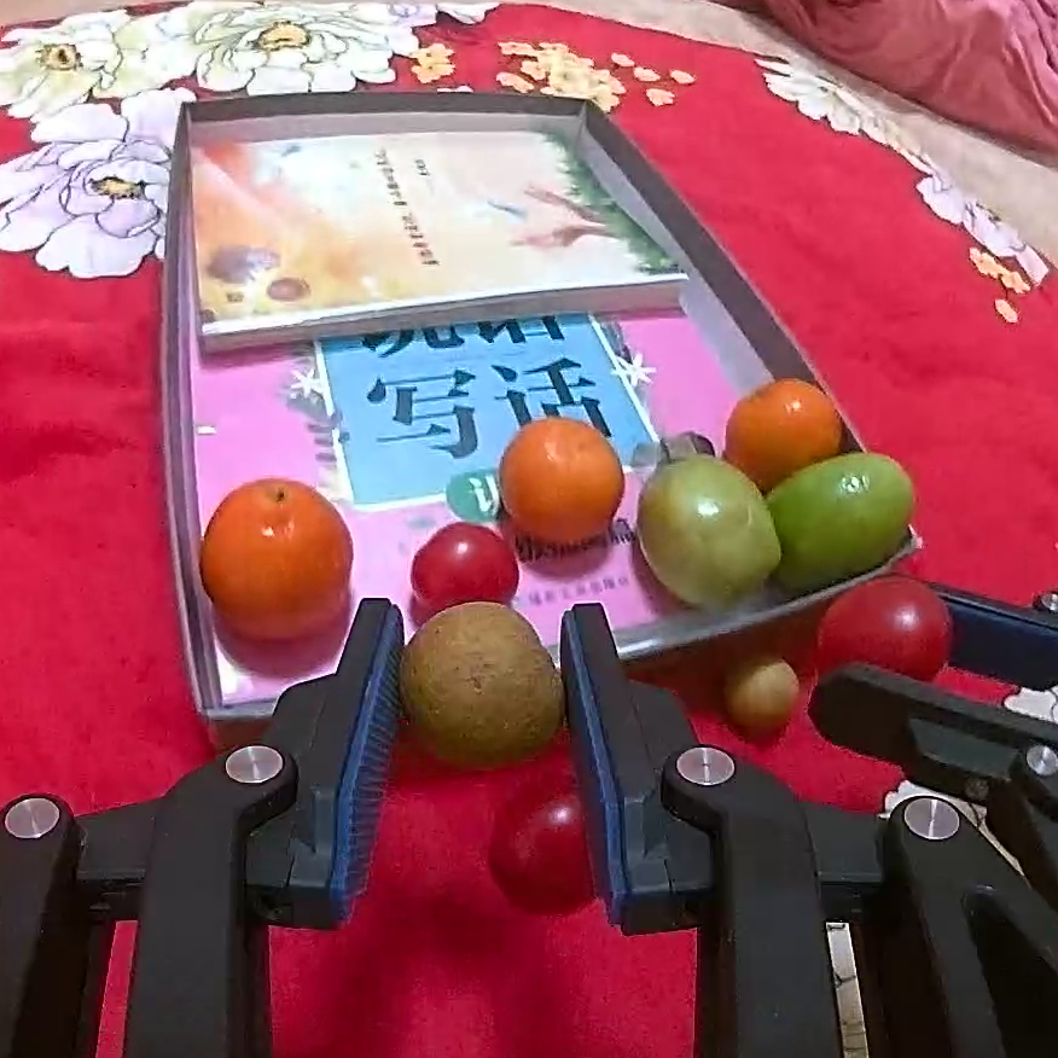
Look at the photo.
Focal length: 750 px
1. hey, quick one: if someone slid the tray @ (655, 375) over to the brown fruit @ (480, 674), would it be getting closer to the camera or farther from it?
closer
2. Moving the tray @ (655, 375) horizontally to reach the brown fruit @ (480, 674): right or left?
left
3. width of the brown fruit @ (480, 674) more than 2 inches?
No.
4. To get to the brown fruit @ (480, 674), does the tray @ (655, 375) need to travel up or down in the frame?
down
